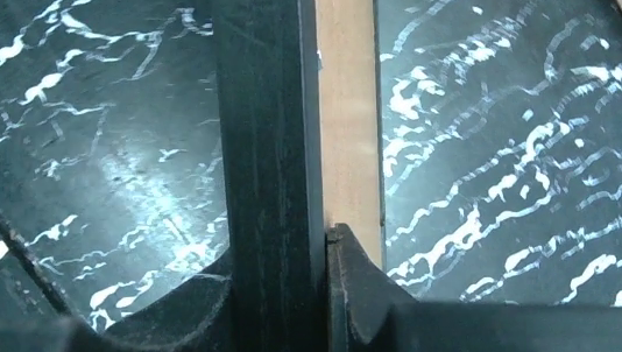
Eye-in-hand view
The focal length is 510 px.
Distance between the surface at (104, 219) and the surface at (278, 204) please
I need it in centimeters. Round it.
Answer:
35 cm
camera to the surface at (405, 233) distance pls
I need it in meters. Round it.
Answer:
I'd estimate 0.44 m.
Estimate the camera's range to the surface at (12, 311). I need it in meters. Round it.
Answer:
I'd estimate 0.41 m.
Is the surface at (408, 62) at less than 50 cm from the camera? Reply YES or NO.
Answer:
YES.
